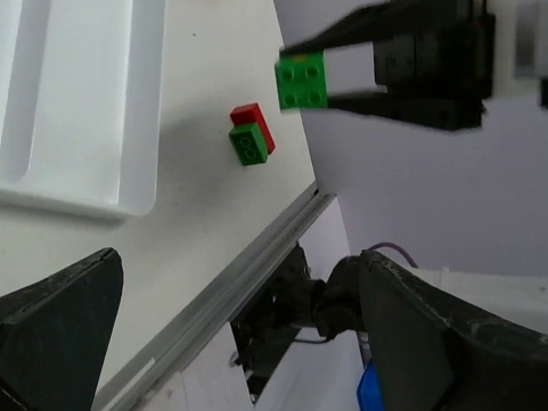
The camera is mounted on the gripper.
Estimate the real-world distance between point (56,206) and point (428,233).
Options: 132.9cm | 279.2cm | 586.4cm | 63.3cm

63.3cm

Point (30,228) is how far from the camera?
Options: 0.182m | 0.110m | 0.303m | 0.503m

0.303m

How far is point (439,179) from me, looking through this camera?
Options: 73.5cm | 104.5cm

73.5cm

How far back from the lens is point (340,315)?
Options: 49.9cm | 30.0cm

49.9cm

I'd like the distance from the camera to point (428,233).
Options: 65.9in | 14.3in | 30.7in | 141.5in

30.7in

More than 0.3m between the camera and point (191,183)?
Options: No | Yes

Yes

